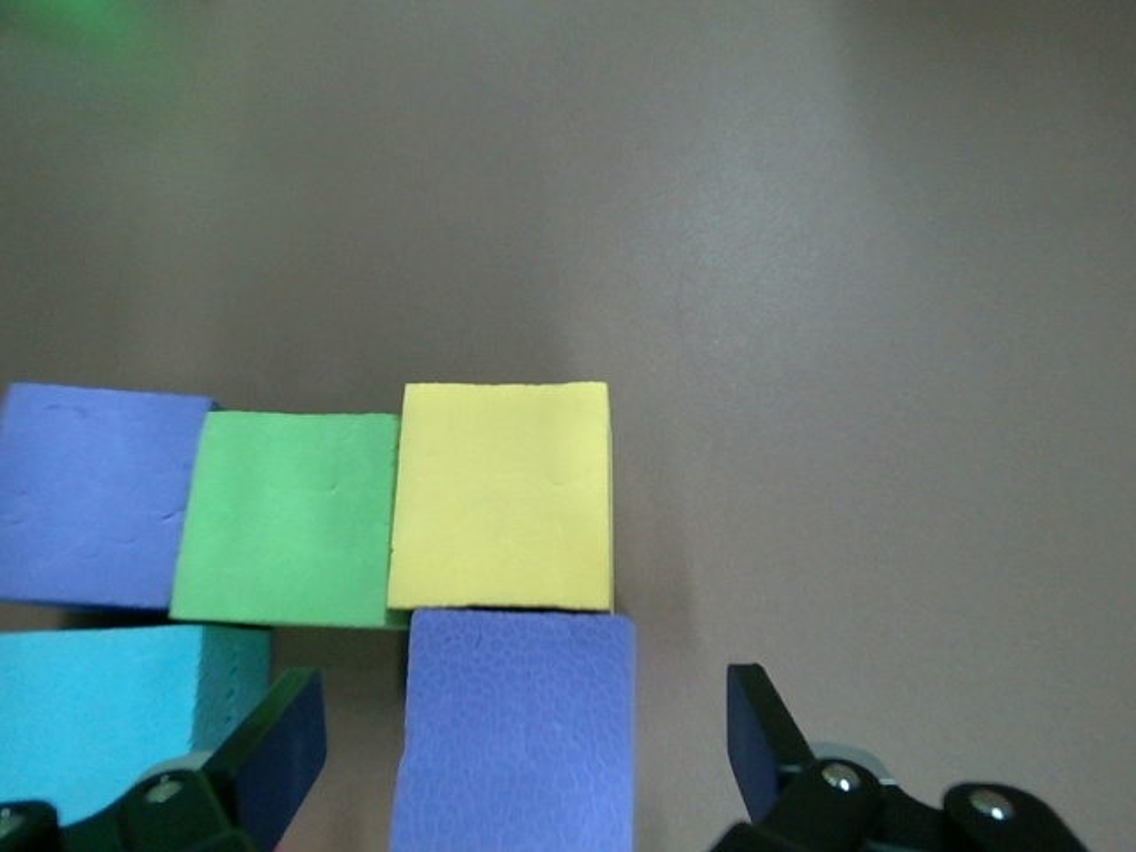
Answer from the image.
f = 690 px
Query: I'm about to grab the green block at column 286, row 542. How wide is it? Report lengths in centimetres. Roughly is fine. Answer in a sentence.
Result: The green block at column 286, row 542 is roughly 6 centimetres across.
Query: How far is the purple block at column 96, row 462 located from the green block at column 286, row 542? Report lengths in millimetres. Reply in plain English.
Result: Straight-line distance, the purple block at column 96, row 462 to the green block at column 286, row 542: 61 millimetres.
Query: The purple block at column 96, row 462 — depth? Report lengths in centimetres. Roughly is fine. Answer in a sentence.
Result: The purple block at column 96, row 462 is at a depth of 19 centimetres.
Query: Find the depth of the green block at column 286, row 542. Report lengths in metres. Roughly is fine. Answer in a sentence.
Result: The z-distance from the camera to the green block at column 286, row 542 is 0.18 metres.
